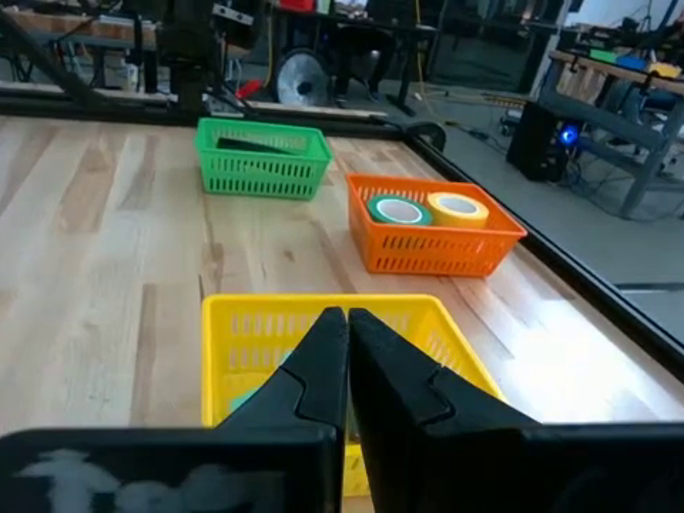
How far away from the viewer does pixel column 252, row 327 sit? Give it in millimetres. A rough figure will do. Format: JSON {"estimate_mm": 285}
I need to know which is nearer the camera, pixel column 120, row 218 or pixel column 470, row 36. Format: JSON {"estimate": "pixel column 120, row 218"}
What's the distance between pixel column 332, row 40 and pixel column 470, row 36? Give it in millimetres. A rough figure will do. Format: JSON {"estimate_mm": 1899}
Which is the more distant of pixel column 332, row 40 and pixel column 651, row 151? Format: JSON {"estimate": "pixel column 332, row 40"}
